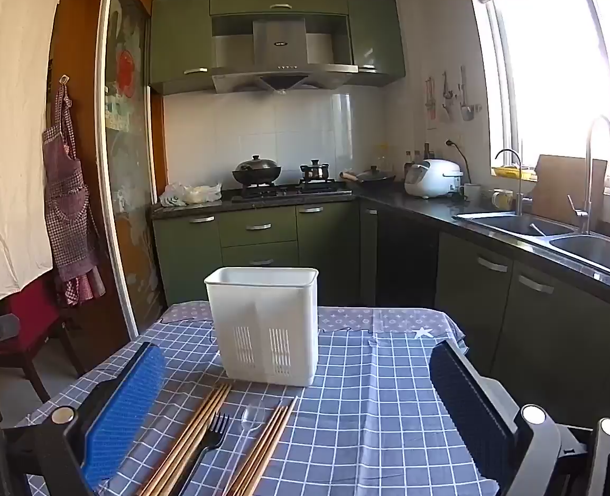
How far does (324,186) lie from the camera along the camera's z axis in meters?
2.185

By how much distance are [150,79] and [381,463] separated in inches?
87.93

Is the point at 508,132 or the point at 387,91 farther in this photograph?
the point at 387,91

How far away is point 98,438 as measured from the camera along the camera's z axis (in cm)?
6.0

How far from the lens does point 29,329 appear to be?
3.314 ft

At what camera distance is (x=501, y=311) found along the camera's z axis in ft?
2.731

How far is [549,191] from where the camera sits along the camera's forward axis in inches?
42.35

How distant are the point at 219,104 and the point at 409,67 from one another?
142.7 centimetres

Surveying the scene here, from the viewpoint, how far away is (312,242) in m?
2.033

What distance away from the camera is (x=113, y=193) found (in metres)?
1.324

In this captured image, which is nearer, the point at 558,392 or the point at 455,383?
the point at 455,383

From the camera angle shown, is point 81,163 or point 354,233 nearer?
point 81,163

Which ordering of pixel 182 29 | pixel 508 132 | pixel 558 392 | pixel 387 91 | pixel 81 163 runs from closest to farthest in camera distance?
pixel 558 392 < pixel 81 163 < pixel 508 132 < pixel 182 29 < pixel 387 91

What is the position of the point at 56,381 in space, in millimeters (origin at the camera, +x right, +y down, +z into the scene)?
(-1427, 761, 1350)

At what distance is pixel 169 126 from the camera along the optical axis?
2175 mm

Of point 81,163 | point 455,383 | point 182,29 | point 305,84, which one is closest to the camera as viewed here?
point 455,383

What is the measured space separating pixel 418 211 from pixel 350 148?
132.0 centimetres

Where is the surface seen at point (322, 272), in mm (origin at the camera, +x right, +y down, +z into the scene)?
(114, 155, 2102)

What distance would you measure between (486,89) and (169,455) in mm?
1928

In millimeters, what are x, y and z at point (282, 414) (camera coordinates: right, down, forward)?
(-27, 210, 374)

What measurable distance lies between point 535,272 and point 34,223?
1.745 meters

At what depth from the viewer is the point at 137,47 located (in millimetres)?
1533

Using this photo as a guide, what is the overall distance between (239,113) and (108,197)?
135.7 centimetres
